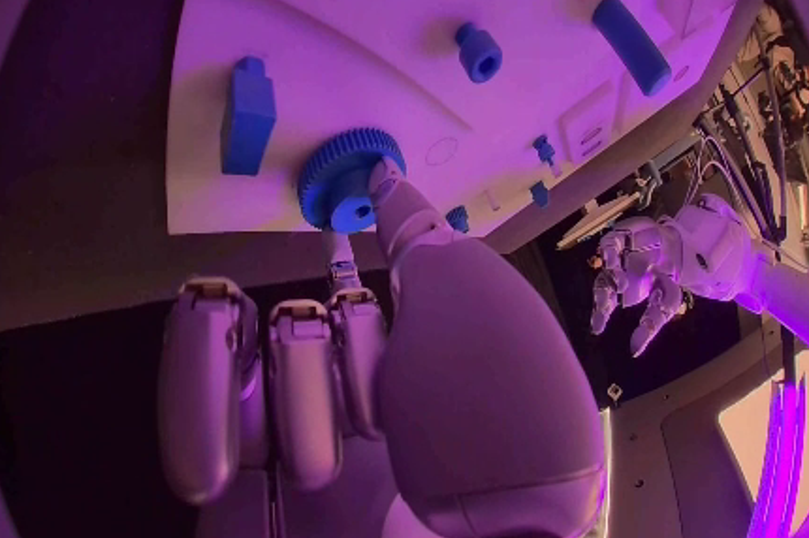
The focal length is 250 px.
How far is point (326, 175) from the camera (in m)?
0.11
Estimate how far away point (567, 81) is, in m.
0.12
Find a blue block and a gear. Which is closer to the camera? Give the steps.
Blue block: pixel (247, 113), depth ≈ 5.4 cm
Gear: pixel (350, 177), depth ≈ 11.6 cm
Depths: 5.4 < 11.6
Answer: blue block
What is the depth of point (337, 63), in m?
0.08
